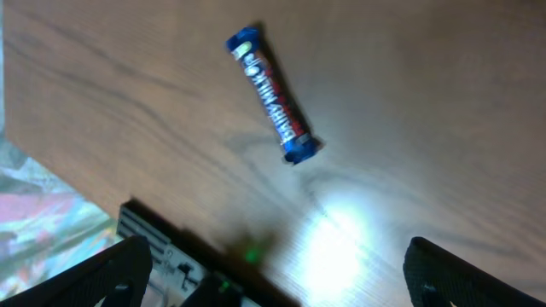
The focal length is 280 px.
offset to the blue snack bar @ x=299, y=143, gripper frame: Right 0.024 metres, down 0.042 metres, forward 0.185 metres
